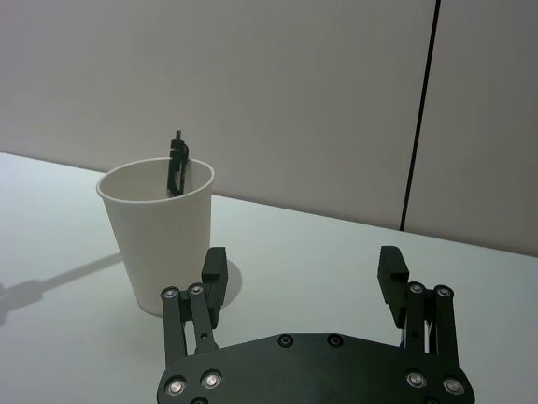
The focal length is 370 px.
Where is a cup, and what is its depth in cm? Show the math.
Pixel: (161, 231)
Edge pixels: (119, 248), (210, 215)
Span in pixels = √((210 − 119)² + (248 − 215)²) = 97 px
Real span ≈ 7.1 cm
Depth = focal length × real span / span in pixels = 370 × 7.1 / 97 = 27.1 cm
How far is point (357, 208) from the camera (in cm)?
45.3
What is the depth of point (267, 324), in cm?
30.0
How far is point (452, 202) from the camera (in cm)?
40.7
